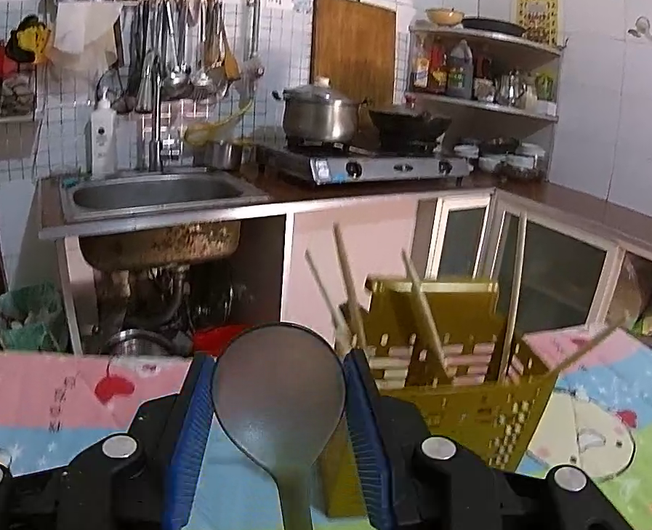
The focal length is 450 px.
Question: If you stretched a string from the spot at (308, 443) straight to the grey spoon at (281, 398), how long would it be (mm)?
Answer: 14 millimetres

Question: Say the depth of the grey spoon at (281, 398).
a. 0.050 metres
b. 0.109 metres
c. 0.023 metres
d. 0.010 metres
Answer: b

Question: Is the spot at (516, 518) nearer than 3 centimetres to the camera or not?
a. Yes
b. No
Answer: b

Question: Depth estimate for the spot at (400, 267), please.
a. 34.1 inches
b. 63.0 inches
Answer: b

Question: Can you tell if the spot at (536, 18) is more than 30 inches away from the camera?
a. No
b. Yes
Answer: b

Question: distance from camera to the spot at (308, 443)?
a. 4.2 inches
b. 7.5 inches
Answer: a

